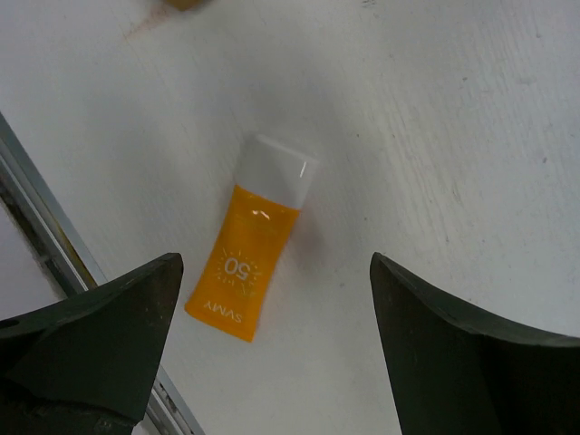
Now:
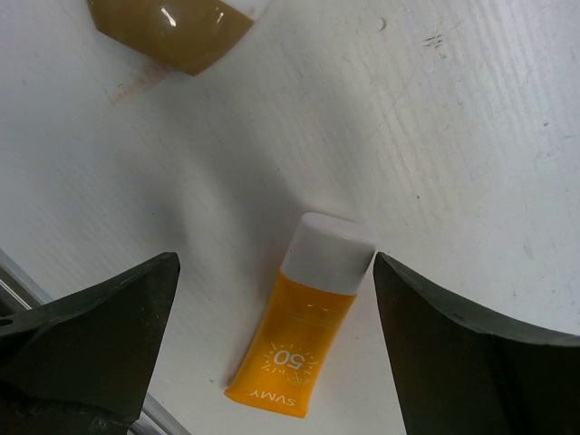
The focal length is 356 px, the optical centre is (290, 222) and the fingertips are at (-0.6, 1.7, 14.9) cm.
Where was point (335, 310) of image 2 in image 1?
[278, 220]
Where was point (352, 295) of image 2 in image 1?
[297, 210]
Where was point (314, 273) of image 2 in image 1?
[261, 182]
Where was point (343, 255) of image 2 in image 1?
[289, 169]
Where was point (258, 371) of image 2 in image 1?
[211, 279]
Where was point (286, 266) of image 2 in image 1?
[239, 175]
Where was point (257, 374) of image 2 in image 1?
[210, 283]
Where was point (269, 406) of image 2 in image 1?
[220, 323]
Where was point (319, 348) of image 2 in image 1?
[263, 258]
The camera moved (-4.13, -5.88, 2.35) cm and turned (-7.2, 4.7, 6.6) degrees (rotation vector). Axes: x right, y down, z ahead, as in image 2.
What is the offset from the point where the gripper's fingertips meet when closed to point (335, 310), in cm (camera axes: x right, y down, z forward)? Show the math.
In image 1: (278, 220)
Lens distortion: small
With the camera's turn undone = (278, 220) rotated by (7.2, -4.7, -6.6) degrees = (246, 178)
Disparity in y = 178 - 310 = -132 px
Pixels from centre = 178 - 222 = -44 px
Depth = (focal length · move down - pixels from centre · move ahead) / disparity = (356 · (-5.88) - (-44) · 2.35) / (-132) = (-2093.28 - (-103.4)) / (-132) = -1989.88 / (-132) = 15.1 cm
Right of the camera = (x - centre x) · depth / focal length = (335 - 290) · 15.1 / 356 = 1.9 cm
Down from the camera = (y - centre y) · depth / focal length = (310 - 222) · 15.1 / 356 = 3.7 cm
Offset = (right, down, depth) - fingertips = (1.9, 3.7, 15.1) - (-0.6, 1.7, 14.9) = (2.5, 2.0, 0.2) cm
Would closing now pinch that exact spot? maybe
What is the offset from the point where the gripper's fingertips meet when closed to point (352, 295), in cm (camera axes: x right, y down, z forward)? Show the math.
In image 1: (297, 210)
Lens distortion: small
With the camera's turn undone = (297, 210) rotated by (7.2, -4.7, -6.6) degrees = (264, 166)
Disparity in y = 166 - 295 = -129 px
Pixels from centre = 166 - 222 = -56 px
Depth = (focal length · move down - pixels from centre · move ahead) / disparity = (356 · (-5.88) - (-56) · 2.35) / (-129) = (-2093.28 - (-131.6)) / (-129) = -1961.68 / (-129) = 15.2 cm
Right of the camera = (x - centre x) · depth / focal length = (352 - 290) · 15.2 / 356 = 2.6 cm
Down from the camera = (y - centre y) · depth / focal length = (295 - 222) · 15.2 / 356 = 3.1 cm
Offset = (right, down, depth) - fingertips = (2.6, 3.1, 15.2) - (-0.6, 1.7, 14.9) = (3.2, 1.4, 0.3) cm
Would closing now pinch that exact spot? maybe
